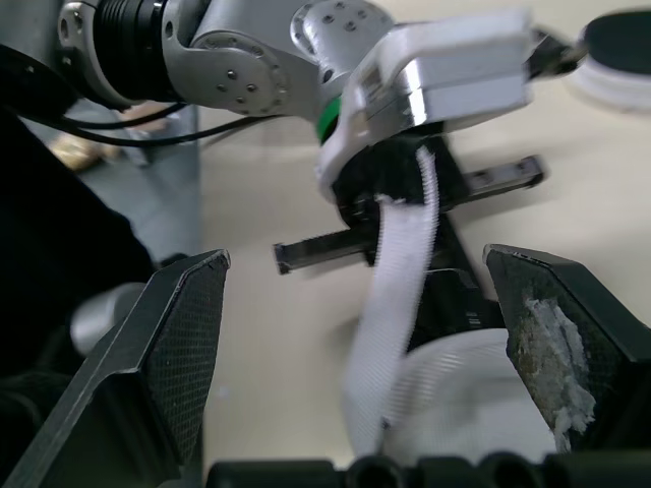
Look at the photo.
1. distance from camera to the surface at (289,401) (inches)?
6.9 inches from the camera.
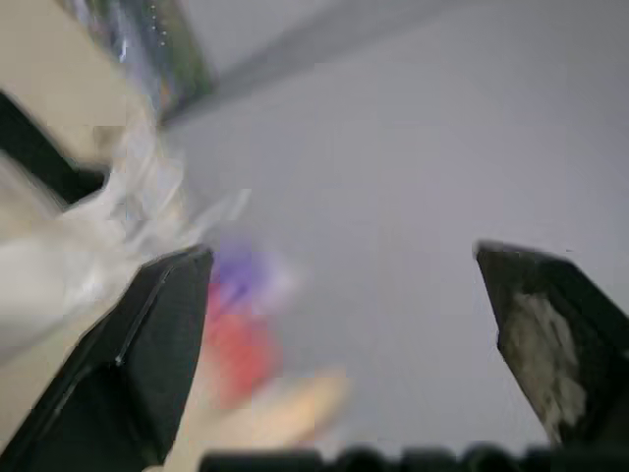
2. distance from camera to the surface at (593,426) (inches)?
2.5 inches from the camera.
